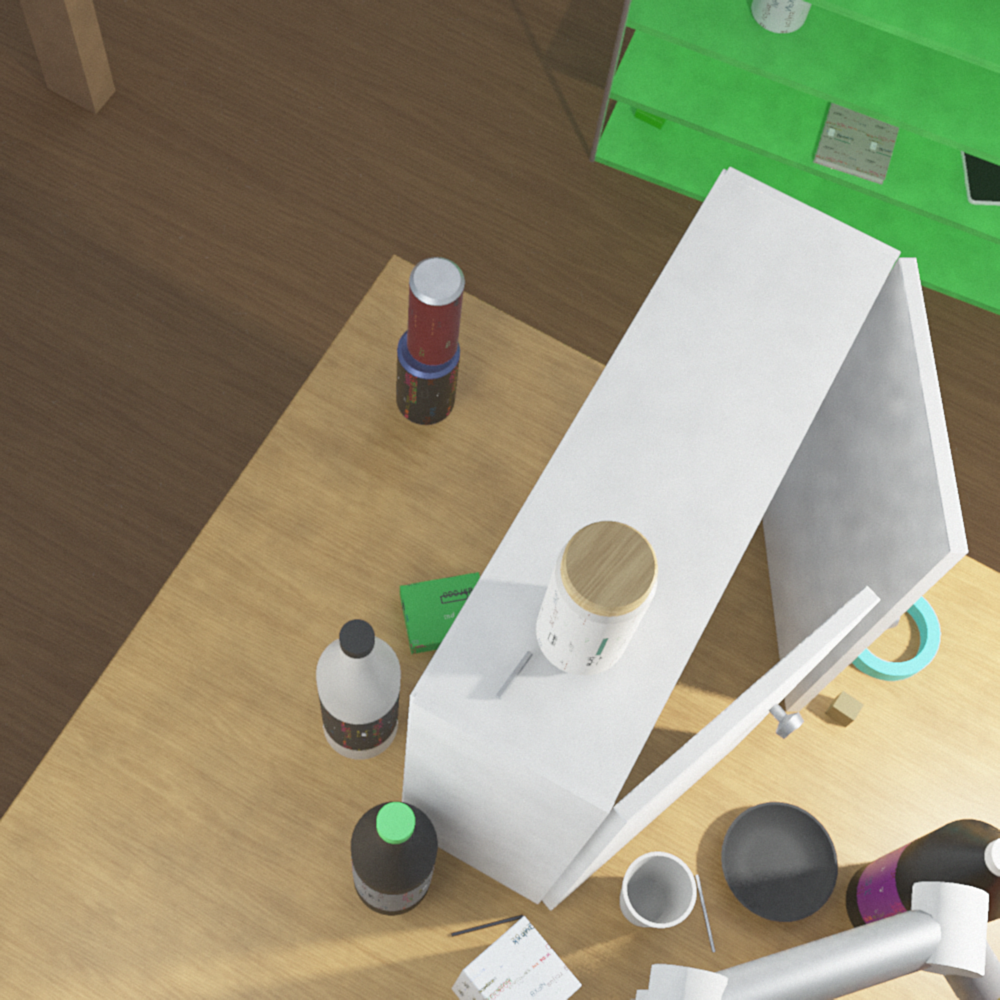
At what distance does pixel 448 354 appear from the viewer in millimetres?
1528

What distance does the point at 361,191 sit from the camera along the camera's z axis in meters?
2.604

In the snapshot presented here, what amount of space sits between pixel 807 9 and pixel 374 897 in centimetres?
157.8

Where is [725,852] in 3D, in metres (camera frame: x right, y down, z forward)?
(0.224, 0.350, 1.476)

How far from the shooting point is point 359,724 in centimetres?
136.8

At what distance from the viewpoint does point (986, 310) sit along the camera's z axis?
2.609 metres

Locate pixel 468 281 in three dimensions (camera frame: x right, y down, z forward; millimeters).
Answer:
(-54, -375, 2552)

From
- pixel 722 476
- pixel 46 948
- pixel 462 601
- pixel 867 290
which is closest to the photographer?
pixel 722 476

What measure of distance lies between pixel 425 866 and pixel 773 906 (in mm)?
397

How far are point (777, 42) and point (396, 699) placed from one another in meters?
1.409

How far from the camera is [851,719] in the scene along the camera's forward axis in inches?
60.25

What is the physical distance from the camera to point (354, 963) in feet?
4.694

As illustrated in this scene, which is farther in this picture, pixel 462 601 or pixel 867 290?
pixel 462 601

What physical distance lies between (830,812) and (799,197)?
4.697 feet

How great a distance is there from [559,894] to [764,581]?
433mm

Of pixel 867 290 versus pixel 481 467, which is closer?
pixel 867 290

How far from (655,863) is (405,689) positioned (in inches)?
12.21

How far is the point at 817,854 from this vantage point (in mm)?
1495

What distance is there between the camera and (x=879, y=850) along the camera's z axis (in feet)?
4.958

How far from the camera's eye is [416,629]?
1.535 metres

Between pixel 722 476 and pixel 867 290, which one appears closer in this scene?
pixel 722 476

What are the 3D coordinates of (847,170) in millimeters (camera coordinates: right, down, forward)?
(573, -544, 2456)

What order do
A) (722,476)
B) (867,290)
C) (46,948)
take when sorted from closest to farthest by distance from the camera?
(722,476) → (867,290) → (46,948)
